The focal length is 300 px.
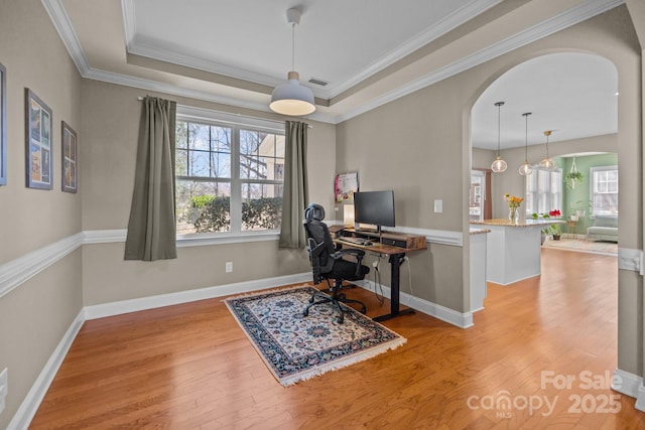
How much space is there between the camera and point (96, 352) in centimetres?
240

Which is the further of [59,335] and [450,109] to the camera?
[450,109]

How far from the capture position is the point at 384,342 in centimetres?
255

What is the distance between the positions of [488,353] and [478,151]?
648 centimetres

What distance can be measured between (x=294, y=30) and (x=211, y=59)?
109 cm

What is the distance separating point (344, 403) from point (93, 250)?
2.90 metres

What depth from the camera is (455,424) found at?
165cm

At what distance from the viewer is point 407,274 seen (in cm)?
350

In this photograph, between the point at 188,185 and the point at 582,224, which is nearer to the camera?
the point at 188,185

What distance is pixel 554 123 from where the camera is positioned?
554cm

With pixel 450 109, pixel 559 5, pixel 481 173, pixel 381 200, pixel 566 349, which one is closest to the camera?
pixel 559 5

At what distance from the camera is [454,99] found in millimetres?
2936

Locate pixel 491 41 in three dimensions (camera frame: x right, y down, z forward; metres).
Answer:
(1.41, -1.45, 2.48)

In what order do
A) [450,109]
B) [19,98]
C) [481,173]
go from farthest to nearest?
[481,173] → [450,109] → [19,98]

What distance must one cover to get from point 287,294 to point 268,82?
263 centimetres

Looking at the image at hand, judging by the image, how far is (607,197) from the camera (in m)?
8.73

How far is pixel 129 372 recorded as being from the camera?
2150 mm

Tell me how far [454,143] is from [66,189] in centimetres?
346

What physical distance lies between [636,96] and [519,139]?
5707mm

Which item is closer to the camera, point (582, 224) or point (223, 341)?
point (223, 341)

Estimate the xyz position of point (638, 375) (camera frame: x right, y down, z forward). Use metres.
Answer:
(1.97, 1.00, 1.85)

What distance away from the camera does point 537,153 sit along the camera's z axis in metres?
7.17

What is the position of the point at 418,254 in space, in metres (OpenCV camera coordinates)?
(1.09, 0.44, 3.35)
